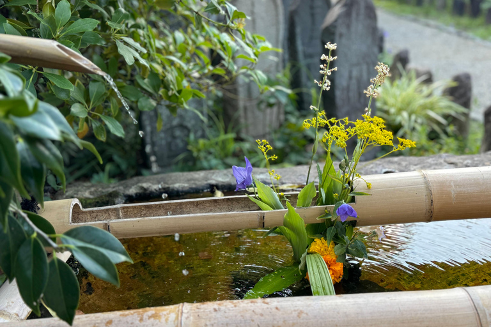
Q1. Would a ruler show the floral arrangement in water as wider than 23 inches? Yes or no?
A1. No

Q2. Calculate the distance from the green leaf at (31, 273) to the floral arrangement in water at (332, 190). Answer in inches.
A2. Somewhere around 18.4 inches.

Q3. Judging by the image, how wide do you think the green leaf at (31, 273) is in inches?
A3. Roughly 1.5 inches.

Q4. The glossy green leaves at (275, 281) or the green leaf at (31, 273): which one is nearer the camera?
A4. the green leaf

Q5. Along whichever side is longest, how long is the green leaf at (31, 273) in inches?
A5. I'd say 3.5 inches.

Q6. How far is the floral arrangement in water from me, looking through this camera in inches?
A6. The floral arrangement in water sits about 38.2 inches away.

